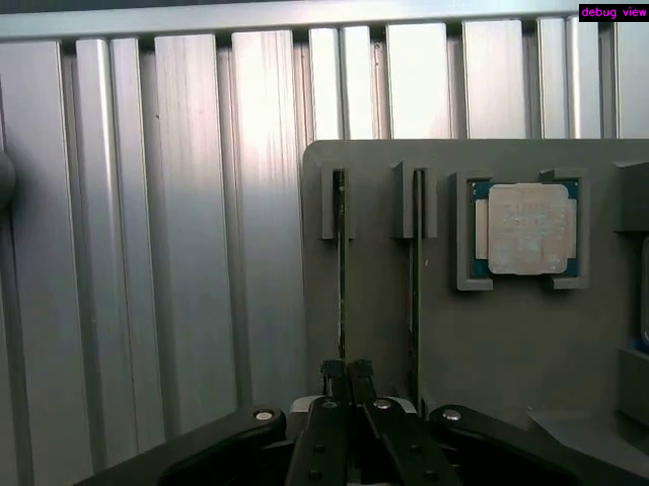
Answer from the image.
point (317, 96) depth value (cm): 20.7
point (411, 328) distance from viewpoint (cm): 19.4
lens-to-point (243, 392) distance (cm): 21.0
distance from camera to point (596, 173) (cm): 20.2
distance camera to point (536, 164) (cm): 20.2
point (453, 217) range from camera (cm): 19.3
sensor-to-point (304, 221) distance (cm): 20.4
